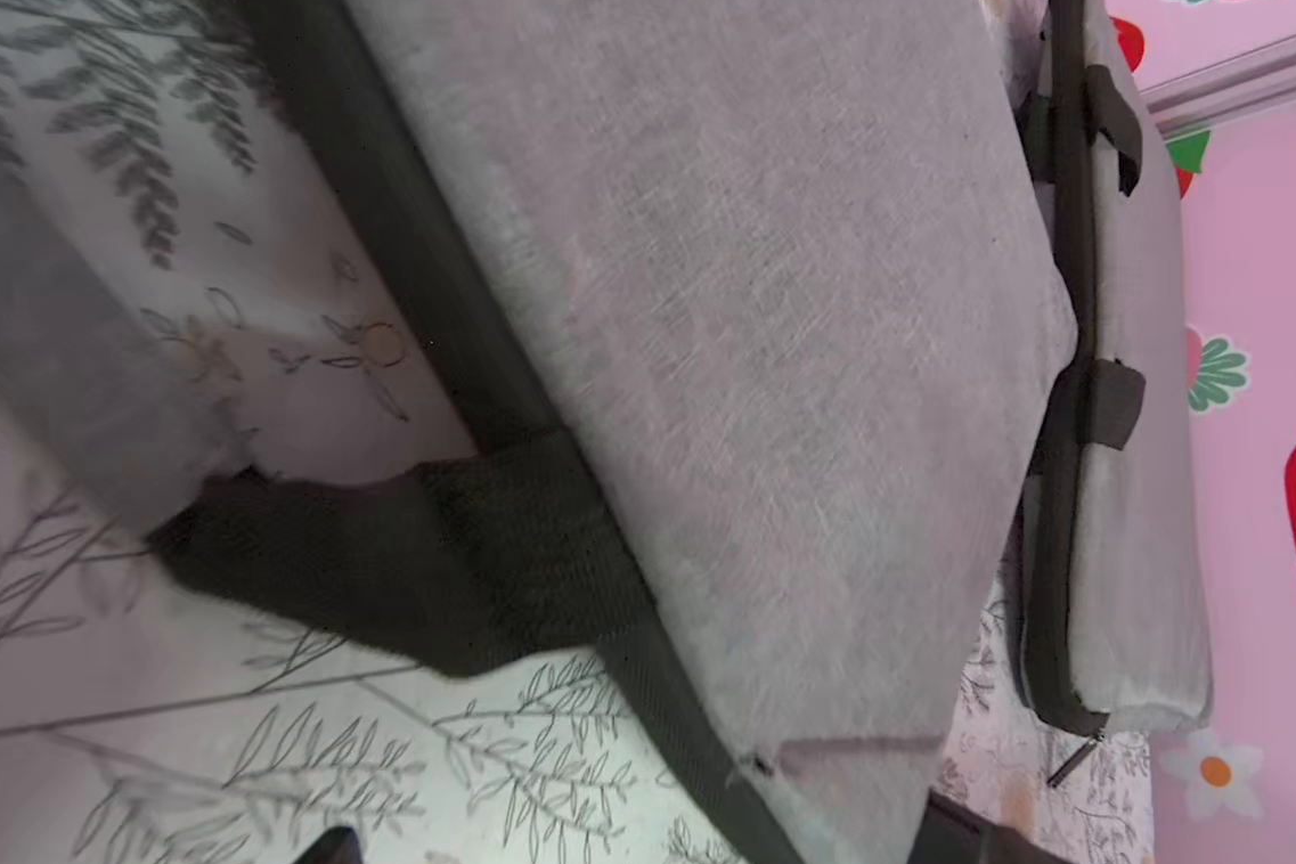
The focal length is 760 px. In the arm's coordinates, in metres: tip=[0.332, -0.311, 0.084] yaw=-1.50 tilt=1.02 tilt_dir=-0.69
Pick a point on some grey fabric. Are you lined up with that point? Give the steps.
Grey fabric: at (63, 365)
Going straight down, the gripper lands at: (410, 771)
Gap right in the picture ≈ -0.058 m
Gap up in the picture ≈ 0.059 m
Picture right, in the arm's axes = (cos(yaw), sin(yaw)) = (cos(-1.50), sin(-1.50)) = (0.071, -0.997)
Picture up, in the arm's axes = (-sin(yaw), cos(yaw)) = (0.997, 0.071)
Move = gap right × picture right + gap up × picture up = -0.058 × (0.071, -0.997) + 0.059 × (0.997, 0.071) = (0.055, 0.062) m
Target = tip + move = (0.332, -0.311) + (0.055, 0.062) = (0.387, -0.249) m
Length of the move = √(0.055² + 0.062²) = 0.083 m
Lined up (within 0.02 m)? 0.083 ≥ 0.02, so no
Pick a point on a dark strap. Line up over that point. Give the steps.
Dark strap: at (466, 564)
Going straight down, the gripper lands at: (410, 771)
Gap right in the picture ≈ -0.012 m, after correcting for the viewing angle (in raw pixels, the point is right of the landing spot)
Gap up in the picture ≈ 0.034 m
Picture right, in the arm's axes = (cos(yaw), sin(yaw)) = (cos(-1.50), sin(-1.50)) = (0.071, -0.997)
Picture up, in the arm's axes = (-sin(yaw), cos(yaw)) = (0.997, 0.071)
Move = gap right × picture right + gap up × picture up = -0.012 × (0.071, -0.997) + 0.034 × (0.997, 0.071) = (0.033, 0.014) m
Target = tip + move = (0.332, -0.311) + (0.033, 0.014) = (0.365, -0.297) m
Length of the move = √(0.033² + 0.014²) = 0.036 m
Already lined up (within 0.02 m)? 0.036 ≥ 0.02, so no
